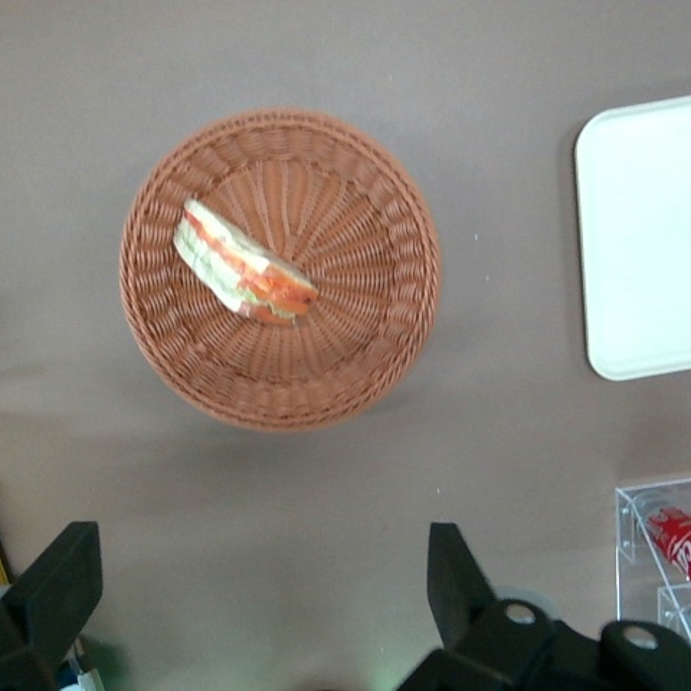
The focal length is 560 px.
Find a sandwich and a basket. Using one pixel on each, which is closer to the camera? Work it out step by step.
Sandwich: pixel (242, 262), depth ≈ 47.9 cm
Basket: pixel (278, 367), depth ≈ 57.4 cm
Depths: 47.9 < 57.4
Answer: sandwich
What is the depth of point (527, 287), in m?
0.567
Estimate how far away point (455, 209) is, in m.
0.550
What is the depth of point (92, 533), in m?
0.146
